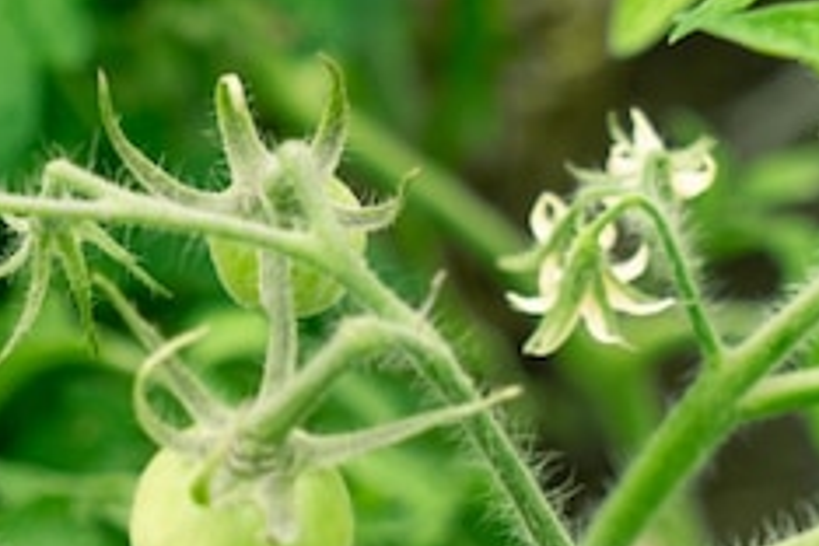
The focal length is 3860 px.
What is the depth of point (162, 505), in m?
0.433
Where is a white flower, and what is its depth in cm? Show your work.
Location: (610, 236)
Endpoints: (533, 351), (694, 141)
Span in pixels = sqrt((694 - 533)**2 + (351 - 141)**2) = 265 px
True span ~ 2.9 cm
Depth = focal length * true span / span in pixels = 3860 * 2.9 / 265 = 42.2 cm
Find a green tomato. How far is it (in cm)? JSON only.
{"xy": [236, 540], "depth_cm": 42.9}
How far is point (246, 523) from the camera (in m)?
0.428
